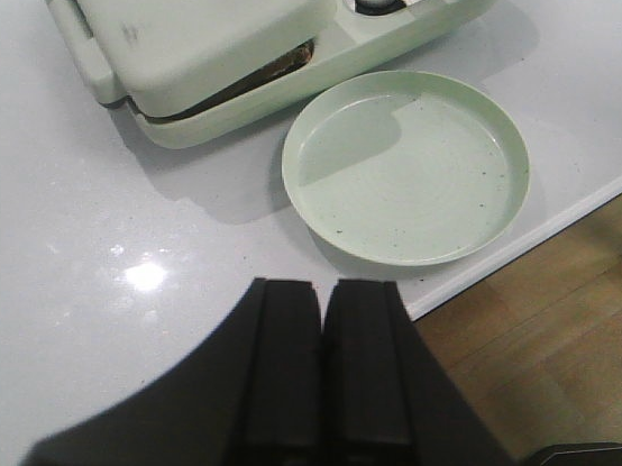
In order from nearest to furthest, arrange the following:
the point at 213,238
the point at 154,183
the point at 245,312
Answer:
1. the point at 245,312
2. the point at 213,238
3. the point at 154,183

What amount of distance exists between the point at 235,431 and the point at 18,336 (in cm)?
36.9

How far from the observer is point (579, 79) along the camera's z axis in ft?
1.52

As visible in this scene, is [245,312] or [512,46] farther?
[512,46]

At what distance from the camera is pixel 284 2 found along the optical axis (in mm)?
371

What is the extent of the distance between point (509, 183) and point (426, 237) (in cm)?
7.9

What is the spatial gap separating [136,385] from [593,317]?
1052 mm

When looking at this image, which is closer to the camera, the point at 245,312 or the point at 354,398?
the point at 354,398

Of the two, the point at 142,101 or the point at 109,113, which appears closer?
the point at 142,101

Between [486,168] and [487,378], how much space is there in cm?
79.3

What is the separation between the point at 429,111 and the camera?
451 mm

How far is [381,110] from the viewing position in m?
0.46

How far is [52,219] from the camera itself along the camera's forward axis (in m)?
0.43

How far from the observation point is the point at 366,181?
420 mm

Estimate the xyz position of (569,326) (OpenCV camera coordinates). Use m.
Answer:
(0.532, 0.191, 1.143)

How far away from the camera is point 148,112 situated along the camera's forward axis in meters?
0.38

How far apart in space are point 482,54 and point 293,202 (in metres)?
0.24

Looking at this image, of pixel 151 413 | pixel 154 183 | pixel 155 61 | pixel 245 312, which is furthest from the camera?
pixel 154 183

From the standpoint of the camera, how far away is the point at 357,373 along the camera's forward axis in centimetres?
8.5

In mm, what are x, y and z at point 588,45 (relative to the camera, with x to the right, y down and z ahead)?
(251, -169, 483)

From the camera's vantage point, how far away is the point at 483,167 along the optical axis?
1.374ft

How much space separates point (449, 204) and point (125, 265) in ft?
0.79

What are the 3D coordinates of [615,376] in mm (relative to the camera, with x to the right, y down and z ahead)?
(592, 278, 1086)
